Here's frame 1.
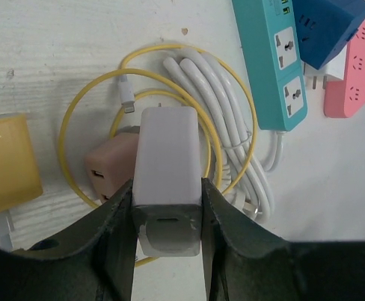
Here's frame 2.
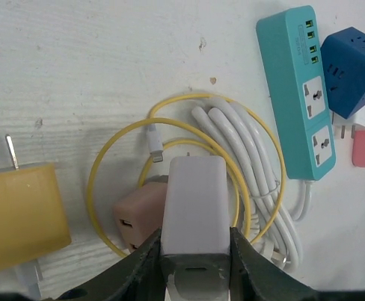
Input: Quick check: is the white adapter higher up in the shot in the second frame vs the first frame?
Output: no
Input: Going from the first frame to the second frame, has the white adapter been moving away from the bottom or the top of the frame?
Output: the top
